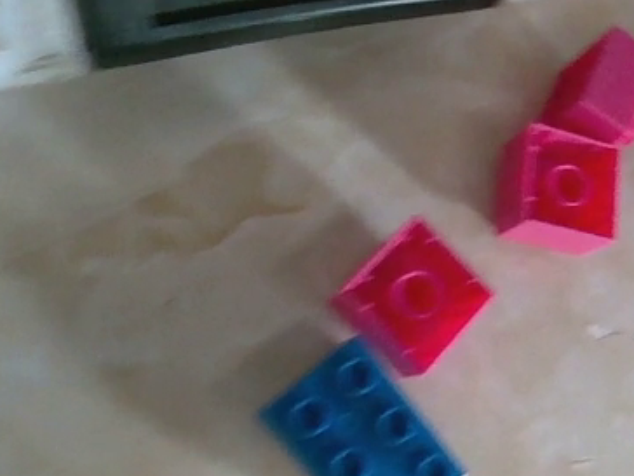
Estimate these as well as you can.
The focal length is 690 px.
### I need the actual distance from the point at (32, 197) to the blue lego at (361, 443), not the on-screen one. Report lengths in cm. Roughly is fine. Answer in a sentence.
I'd say 11 cm.

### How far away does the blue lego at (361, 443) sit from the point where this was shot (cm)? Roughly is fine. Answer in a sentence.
I'd say 17 cm.

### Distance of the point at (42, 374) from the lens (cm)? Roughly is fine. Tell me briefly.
18 cm from the camera.

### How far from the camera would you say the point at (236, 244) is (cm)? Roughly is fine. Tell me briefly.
Somewhere near 20 cm.

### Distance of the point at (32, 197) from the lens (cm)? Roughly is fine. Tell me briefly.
Around 19 cm.

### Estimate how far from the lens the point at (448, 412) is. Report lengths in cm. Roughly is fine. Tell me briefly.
Around 20 cm.

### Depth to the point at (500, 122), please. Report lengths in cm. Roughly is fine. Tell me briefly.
About 23 cm.

